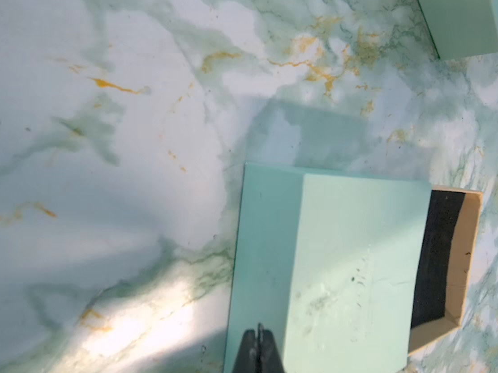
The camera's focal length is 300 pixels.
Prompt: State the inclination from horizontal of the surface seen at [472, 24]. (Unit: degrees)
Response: 89

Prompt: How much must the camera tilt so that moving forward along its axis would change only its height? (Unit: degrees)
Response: 36

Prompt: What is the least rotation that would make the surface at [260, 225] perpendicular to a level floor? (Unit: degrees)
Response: 0

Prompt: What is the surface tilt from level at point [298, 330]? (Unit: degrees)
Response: 1

